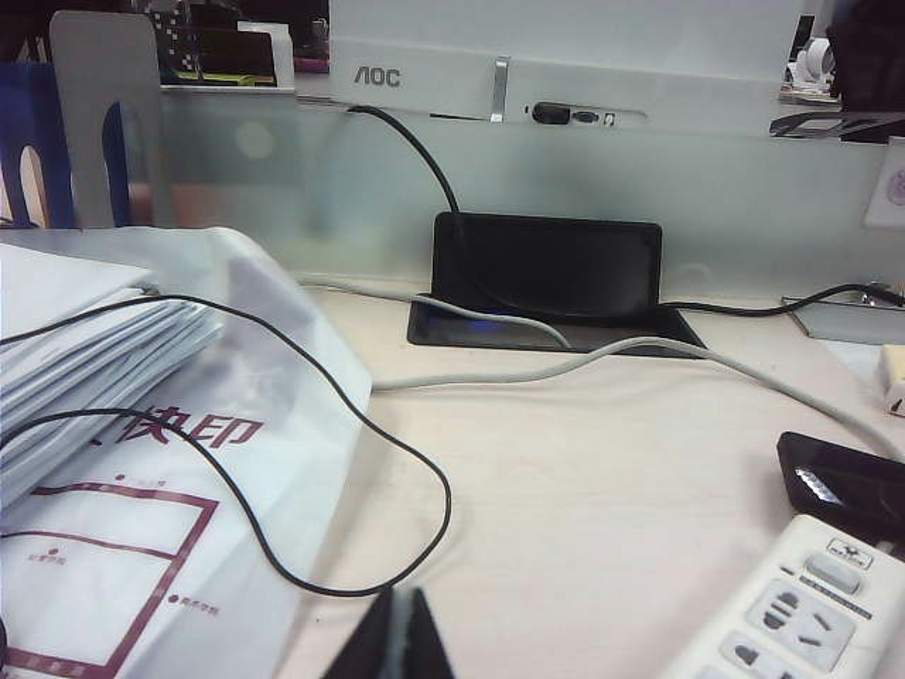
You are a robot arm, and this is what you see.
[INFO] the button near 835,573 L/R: right
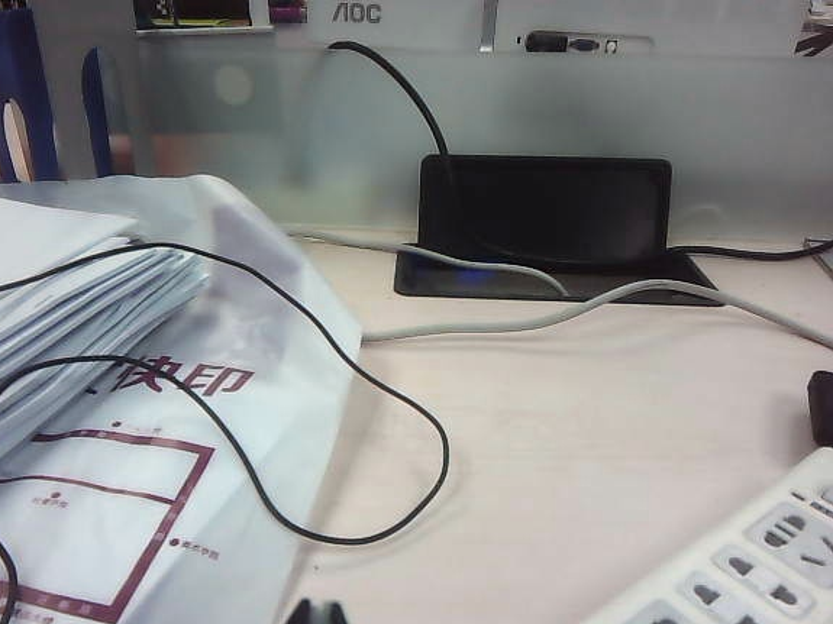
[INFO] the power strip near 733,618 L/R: right
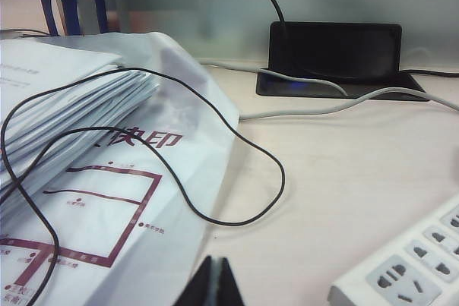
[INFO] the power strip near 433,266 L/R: right
